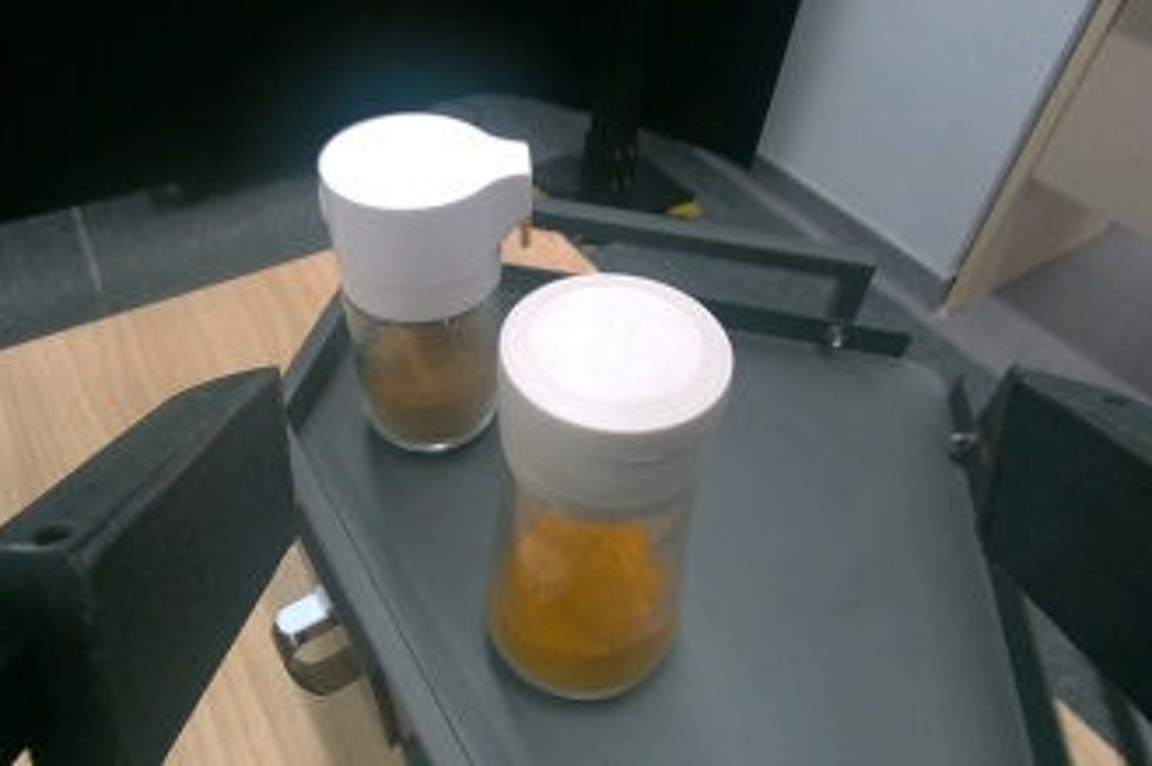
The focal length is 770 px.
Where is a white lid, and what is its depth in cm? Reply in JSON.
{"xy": [425, 180], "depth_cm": 26.9}
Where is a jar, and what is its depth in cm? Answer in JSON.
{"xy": [614, 351], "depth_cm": 20.5}
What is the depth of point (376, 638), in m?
0.27
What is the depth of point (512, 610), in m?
0.25
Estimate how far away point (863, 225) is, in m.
1.81
